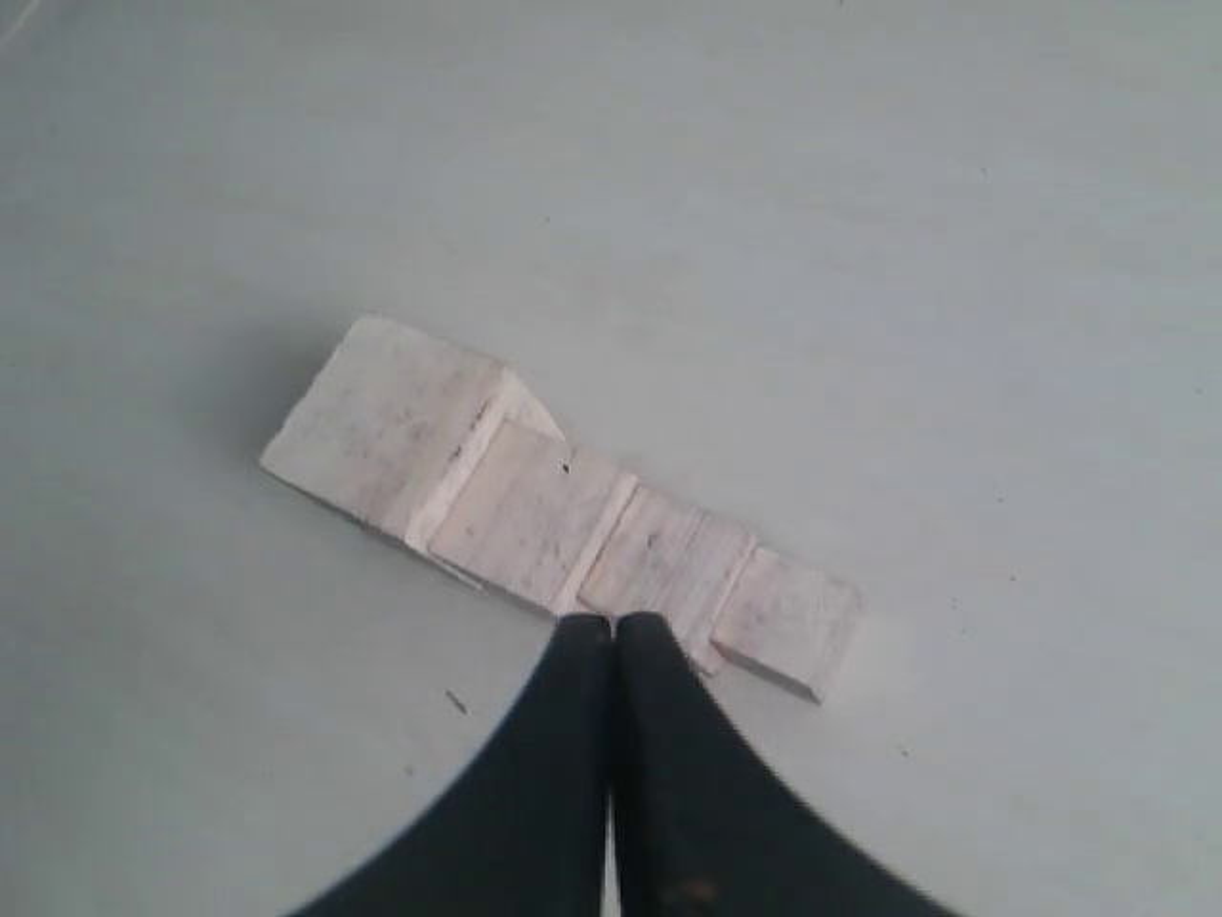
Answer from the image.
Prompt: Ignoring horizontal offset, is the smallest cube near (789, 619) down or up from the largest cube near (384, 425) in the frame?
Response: down

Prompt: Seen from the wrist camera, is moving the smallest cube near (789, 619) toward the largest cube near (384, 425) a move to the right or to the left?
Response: left

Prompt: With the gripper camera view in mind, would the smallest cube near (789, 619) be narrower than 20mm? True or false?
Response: false

